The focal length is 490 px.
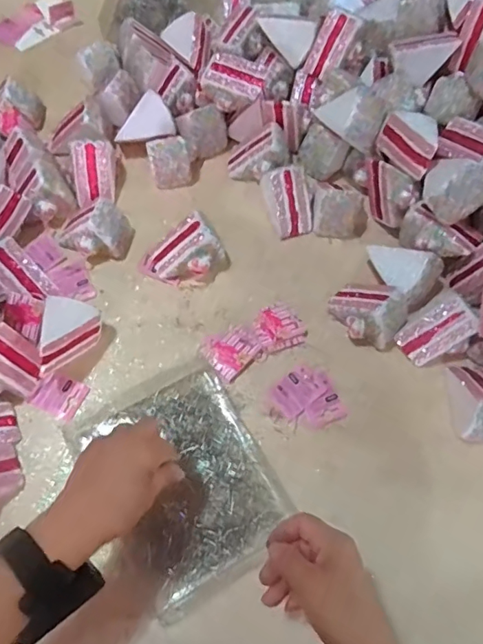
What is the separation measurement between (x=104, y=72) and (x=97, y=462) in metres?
0.64

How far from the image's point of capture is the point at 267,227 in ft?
2.26

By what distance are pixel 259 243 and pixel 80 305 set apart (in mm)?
252

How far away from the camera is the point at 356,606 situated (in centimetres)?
37.3

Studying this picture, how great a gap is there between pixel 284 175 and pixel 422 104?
8.67 inches

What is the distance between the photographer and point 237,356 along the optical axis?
59.6 cm

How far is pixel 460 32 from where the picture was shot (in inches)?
26.68

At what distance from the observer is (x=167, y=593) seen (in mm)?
498

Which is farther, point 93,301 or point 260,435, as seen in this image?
point 93,301

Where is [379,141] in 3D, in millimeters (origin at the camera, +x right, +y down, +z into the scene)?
(186, -244, 666)

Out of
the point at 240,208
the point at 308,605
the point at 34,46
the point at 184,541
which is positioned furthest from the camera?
the point at 34,46

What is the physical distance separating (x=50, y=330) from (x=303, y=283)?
317 mm

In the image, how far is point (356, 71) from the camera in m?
0.73

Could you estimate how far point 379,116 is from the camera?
65.9 centimetres

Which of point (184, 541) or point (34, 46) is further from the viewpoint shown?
point (34, 46)

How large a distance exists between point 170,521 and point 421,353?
350 mm

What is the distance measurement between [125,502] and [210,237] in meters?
0.33

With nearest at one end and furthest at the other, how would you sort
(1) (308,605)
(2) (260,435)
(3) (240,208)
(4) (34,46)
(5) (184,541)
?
(1) (308,605)
(5) (184,541)
(2) (260,435)
(3) (240,208)
(4) (34,46)

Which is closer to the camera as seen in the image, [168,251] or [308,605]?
[308,605]

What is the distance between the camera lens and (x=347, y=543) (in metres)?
0.39

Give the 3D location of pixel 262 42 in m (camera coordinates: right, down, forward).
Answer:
(0.033, -0.434, 0.764)

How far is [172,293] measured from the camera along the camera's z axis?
2.106ft

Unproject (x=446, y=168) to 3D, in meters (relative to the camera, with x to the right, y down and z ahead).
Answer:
(0.249, -0.186, 0.600)
